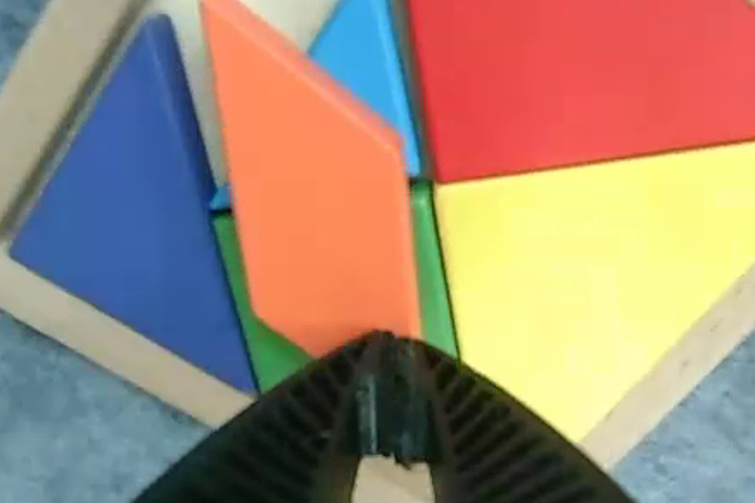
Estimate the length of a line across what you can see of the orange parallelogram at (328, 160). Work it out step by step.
Real size ~ 2.7 cm
Opposite edges: (229, 177), (401, 149)
Size in pixels = sqrt((401 - 229)**2 + (177 - 149)**2) = 174 px
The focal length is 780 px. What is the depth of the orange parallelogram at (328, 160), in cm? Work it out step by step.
Depth = focal length * real size / size in pixels = 780 * 2.7 / 174 = 12.1 cm
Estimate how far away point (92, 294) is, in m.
0.131
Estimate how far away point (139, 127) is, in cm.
12.0
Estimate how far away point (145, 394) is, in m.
0.147
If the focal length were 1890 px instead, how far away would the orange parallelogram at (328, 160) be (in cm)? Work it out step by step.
Depth = focal length * real size / size in pixels = 1890 * 2.7 / 174 = 29.3 cm
